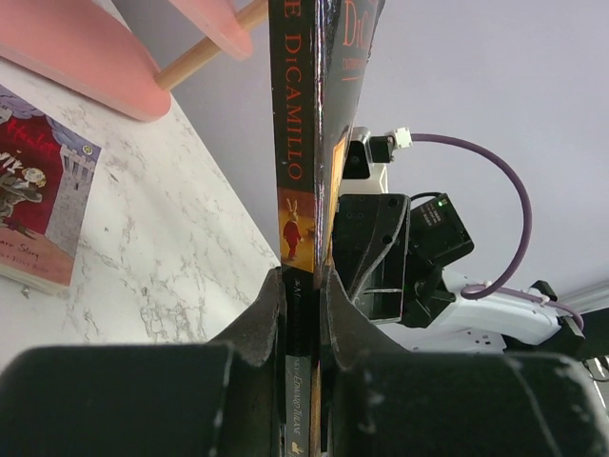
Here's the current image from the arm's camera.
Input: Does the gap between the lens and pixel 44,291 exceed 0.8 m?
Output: No.
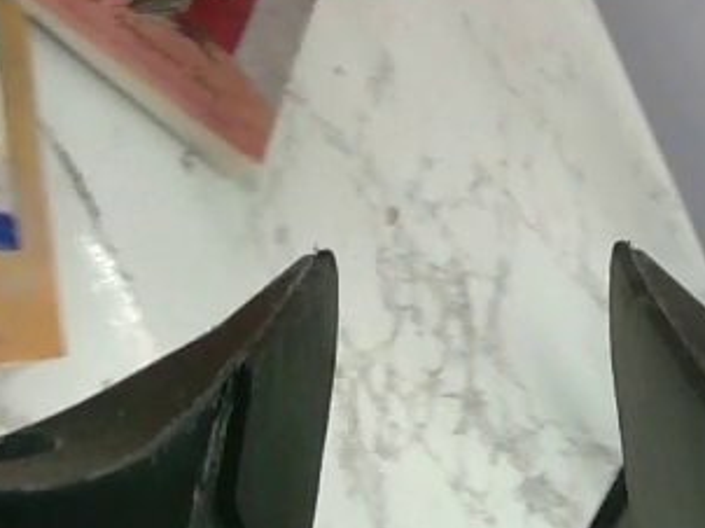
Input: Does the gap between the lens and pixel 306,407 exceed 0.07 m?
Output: Yes.
